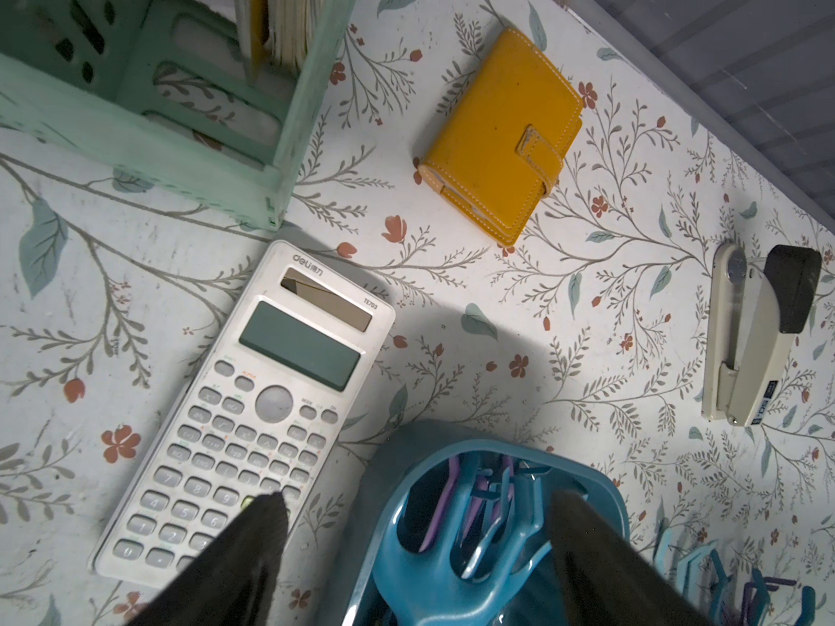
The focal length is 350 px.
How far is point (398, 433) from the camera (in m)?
0.214
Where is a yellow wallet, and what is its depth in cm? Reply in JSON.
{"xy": [491, 164], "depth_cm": 21.2}
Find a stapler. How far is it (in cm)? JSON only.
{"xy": [759, 302], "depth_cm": 29.1}
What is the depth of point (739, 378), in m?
0.303
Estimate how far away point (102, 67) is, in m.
0.145
